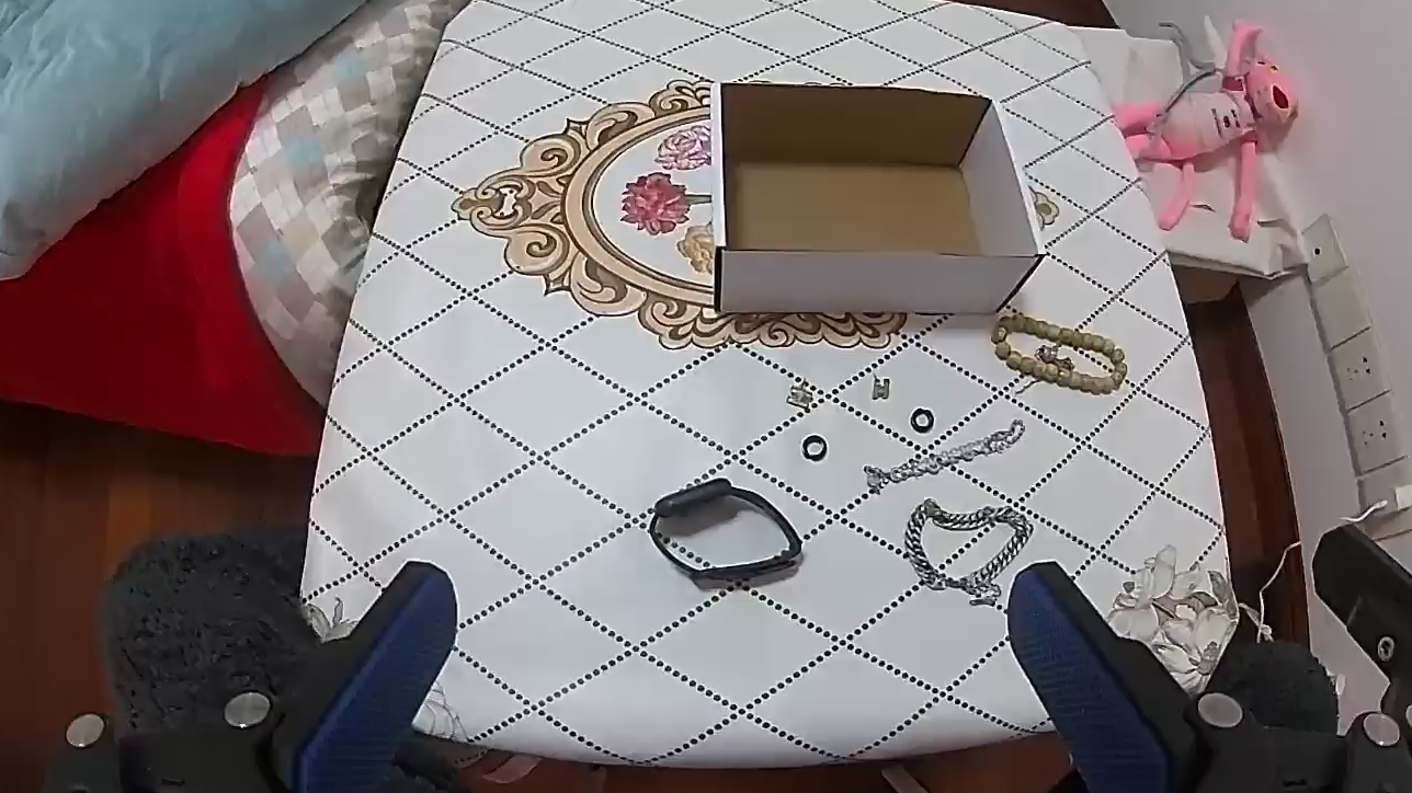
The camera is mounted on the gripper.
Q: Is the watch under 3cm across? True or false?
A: False
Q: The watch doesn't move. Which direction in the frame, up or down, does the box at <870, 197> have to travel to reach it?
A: Down
